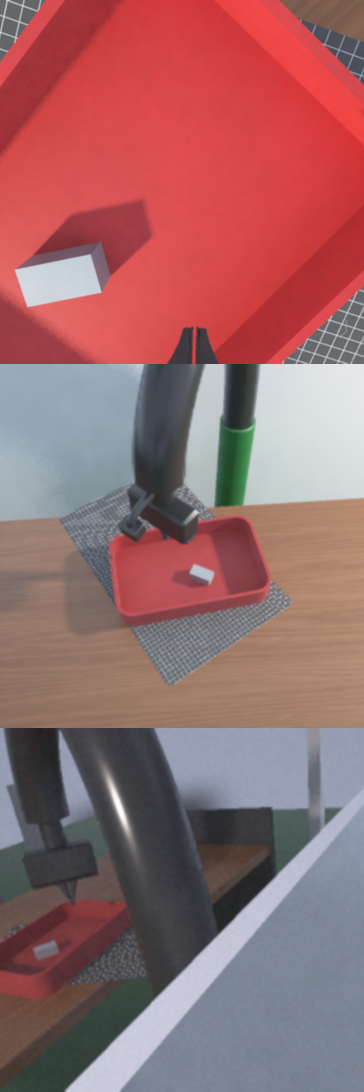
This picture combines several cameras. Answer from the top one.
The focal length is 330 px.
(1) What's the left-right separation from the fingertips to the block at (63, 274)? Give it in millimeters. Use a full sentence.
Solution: The lateral move that lines the hand up with the block at (63, 274) is 70 mm to the left.
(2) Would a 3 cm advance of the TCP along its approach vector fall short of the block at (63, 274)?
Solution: Yes
